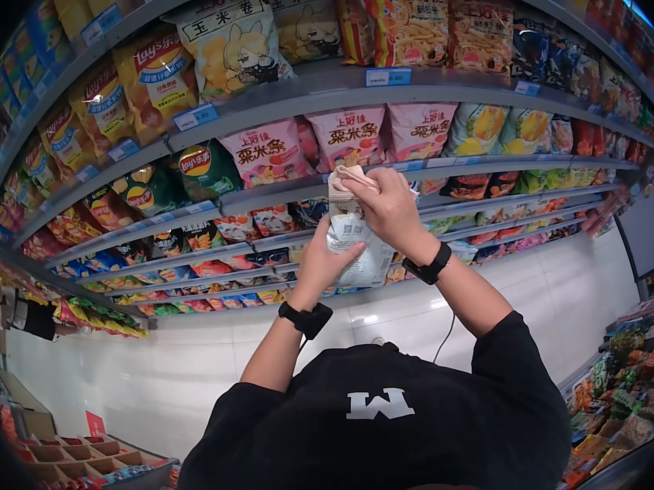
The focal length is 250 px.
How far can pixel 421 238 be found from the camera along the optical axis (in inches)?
14.22

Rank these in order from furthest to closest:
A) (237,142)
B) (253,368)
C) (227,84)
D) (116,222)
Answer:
(116,222)
(237,142)
(253,368)
(227,84)

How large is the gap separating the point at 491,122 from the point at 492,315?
423 millimetres

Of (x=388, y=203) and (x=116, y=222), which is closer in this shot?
(x=388, y=203)

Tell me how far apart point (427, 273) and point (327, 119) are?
33.2cm

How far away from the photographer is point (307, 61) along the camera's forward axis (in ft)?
1.310

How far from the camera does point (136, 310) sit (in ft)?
4.601

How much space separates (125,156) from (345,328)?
1.519 meters

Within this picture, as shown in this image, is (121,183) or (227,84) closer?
(227,84)

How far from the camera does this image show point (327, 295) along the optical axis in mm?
1378

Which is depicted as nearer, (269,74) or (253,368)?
(269,74)

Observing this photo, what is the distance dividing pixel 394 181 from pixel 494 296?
0.254 metres

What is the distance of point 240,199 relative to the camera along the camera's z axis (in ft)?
1.983

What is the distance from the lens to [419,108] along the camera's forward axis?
40.4 centimetres

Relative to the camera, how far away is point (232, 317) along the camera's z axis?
4.866 feet

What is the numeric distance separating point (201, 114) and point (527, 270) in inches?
84.65

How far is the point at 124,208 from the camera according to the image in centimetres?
51.9

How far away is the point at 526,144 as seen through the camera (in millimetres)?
465

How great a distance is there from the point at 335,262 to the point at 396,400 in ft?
0.800

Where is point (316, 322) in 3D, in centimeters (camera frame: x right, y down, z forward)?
(-2.0, 14.2, 44.6)

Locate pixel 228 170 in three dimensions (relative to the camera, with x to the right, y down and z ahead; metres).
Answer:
(-0.235, -0.178, 0.547)

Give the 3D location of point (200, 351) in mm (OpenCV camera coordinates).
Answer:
(-917, 768, 1528)

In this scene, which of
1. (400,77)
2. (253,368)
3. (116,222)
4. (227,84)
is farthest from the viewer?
(116,222)
